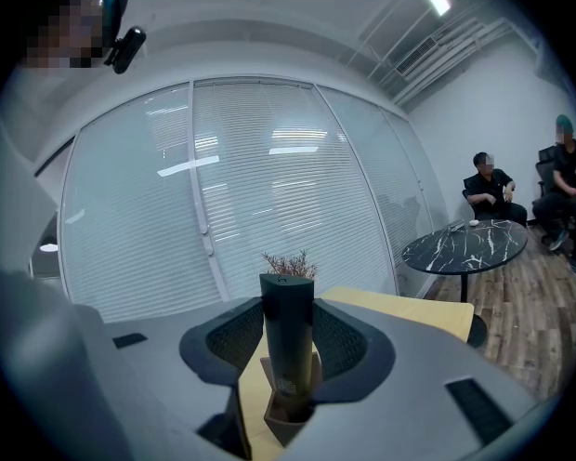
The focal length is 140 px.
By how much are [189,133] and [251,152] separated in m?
0.40

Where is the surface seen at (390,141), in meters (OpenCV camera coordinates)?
(1.173, -1.021, 1.233)

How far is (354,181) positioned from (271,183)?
0.59 m

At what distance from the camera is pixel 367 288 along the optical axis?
2.633 ft

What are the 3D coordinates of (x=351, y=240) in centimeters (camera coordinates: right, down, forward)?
(39.0, 6.0, 81.5)

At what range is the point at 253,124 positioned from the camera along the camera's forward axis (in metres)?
0.76

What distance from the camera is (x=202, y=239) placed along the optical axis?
58.7cm

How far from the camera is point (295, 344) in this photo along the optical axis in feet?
0.30

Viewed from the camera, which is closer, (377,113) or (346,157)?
(346,157)

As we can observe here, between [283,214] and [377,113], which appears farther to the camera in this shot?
[377,113]

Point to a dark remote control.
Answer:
(288,338)

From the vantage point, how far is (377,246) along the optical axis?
88.0cm

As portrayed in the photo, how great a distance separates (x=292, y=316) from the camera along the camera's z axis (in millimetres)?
91

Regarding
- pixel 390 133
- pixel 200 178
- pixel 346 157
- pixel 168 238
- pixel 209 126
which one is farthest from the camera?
pixel 390 133

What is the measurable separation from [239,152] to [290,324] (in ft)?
2.74

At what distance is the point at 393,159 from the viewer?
116.2 centimetres

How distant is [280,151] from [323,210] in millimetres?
435

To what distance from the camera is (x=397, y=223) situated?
3.232ft

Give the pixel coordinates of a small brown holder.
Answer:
(288,423)
